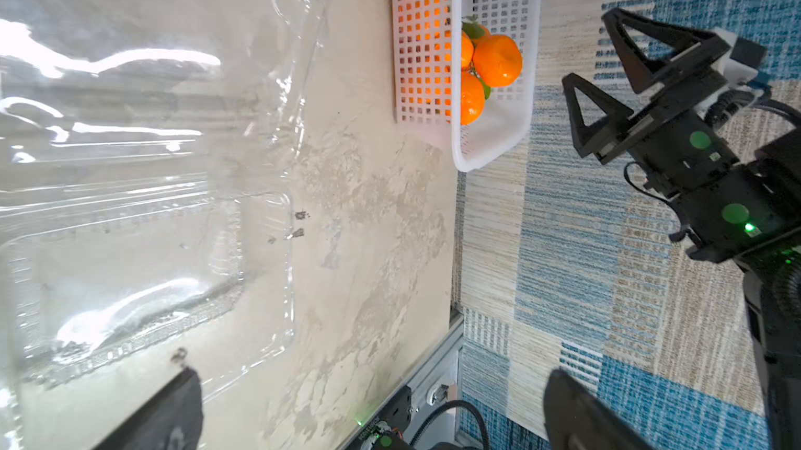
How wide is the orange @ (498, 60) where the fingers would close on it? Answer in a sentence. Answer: My estimate is 0.059 m.
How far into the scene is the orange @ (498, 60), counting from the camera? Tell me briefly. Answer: Approximately 0.445 m.
